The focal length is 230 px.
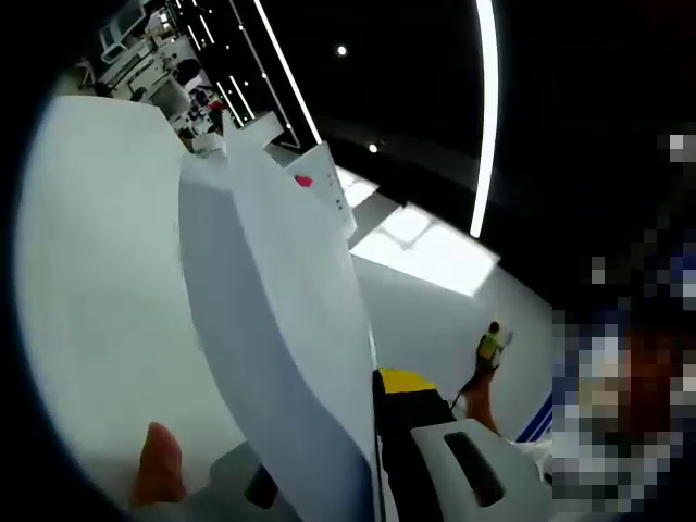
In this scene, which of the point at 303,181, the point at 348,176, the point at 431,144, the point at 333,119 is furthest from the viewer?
the point at 348,176

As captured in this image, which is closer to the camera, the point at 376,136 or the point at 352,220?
the point at 352,220

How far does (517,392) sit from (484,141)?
268.2cm

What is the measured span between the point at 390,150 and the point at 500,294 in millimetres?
2627

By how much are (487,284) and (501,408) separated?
166.6cm

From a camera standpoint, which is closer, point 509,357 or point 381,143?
point 509,357

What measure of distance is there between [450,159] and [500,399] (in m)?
2.956

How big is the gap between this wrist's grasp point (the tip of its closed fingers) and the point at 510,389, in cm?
286.4

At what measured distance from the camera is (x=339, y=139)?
3.808 metres

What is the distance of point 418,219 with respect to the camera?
11.731ft

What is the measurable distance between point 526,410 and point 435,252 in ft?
8.256

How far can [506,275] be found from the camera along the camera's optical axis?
2844mm

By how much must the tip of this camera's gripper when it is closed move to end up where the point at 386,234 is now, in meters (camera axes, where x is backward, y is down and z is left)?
(-3.369, -0.496, -0.354)

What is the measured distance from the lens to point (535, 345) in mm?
2200

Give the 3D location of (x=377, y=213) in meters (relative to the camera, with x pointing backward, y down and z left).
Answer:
(-3.776, -0.830, -0.238)

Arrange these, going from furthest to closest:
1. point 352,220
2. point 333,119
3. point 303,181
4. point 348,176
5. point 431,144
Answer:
1. point 348,176
2. point 333,119
3. point 431,144
4. point 352,220
5. point 303,181

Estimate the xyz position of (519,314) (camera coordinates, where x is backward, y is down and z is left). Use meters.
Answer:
(-2.490, 0.684, -2.070)

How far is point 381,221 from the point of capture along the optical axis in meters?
3.663

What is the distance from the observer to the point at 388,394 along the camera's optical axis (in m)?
0.083

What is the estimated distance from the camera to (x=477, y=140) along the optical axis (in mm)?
2036

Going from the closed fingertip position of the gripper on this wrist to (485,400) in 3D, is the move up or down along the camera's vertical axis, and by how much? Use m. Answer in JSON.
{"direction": "down", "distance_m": 0.218}

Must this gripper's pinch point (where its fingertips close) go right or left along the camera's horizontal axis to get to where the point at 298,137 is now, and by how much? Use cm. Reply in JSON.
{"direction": "left", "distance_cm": 134.0}

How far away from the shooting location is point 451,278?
2.938 m

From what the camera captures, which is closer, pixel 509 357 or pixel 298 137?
pixel 509 357

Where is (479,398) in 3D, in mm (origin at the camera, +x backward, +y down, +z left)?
(-340, 256, -219)

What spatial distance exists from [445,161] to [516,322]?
2292 millimetres

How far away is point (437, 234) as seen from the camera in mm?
3361
